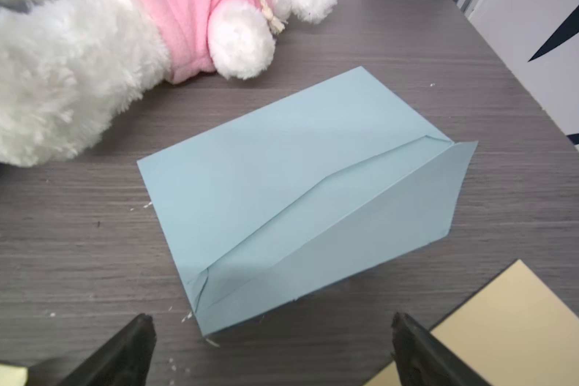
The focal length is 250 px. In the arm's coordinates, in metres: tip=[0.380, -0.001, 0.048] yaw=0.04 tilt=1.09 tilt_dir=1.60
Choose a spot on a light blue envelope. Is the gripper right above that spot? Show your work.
Light blue envelope: at (293, 195)
Spot straight below the gripper: (278, 336)
Gap right in the picture ~ 0.010 m
Gap up in the picture ~ 0.076 m
Picture right, in the arm's axes = (cos(yaw), sin(yaw)) = (cos(0.04), sin(0.04)) = (0.999, 0.040)
Picture up, in the arm's axes = (-sin(yaw), cos(yaw)) = (-0.040, 0.999)
Move = gap right * picture right + gap up * picture up = 0.010 * (0.999, 0.040) + 0.076 * (-0.040, 0.999) = (0.007, 0.076) m
Goal = tip + move = (0.380, -0.001) + (0.007, 0.076) = (0.387, 0.075) m
Length of the move = sqrt(0.007**2 + 0.076**2) = 0.076 m
Lined up (within 0.02 m)? 0.076 >= 0.02, so no
